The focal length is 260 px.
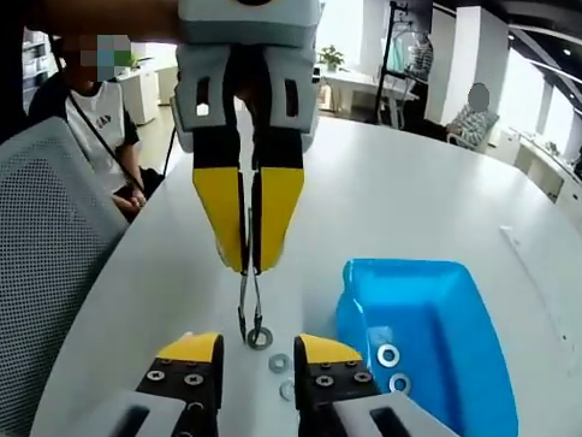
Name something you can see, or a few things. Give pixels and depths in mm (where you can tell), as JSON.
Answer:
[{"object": "table", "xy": [403, 204], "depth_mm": 352}, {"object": "container", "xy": [453, 326], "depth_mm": 175}, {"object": "tweezers", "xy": [250, 301]}, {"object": "washer", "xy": [261, 336], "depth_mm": 176}]

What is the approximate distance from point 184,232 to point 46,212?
153 millimetres

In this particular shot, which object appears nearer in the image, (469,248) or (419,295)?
(419,295)

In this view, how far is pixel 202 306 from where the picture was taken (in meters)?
0.189

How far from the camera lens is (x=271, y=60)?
0.123 meters

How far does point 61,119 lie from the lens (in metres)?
0.168

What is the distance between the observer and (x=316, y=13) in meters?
0.104

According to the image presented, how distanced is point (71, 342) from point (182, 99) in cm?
20.4

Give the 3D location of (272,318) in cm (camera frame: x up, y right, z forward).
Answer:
(-7.9, -1.4, 19.0)

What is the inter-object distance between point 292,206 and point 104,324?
182 mm

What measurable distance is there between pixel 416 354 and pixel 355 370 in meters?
0.139

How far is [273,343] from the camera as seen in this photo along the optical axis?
0.568 ft

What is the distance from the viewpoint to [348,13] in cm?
283.4

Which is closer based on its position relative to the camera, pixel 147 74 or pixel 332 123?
pixel 332 123

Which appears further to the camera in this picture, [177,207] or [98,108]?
[98,108]

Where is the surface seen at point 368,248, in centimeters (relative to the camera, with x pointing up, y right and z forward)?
(-3.2, 8.6, 27.0)

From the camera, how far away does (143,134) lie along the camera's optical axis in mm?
2459

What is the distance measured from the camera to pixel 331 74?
224.4 cm
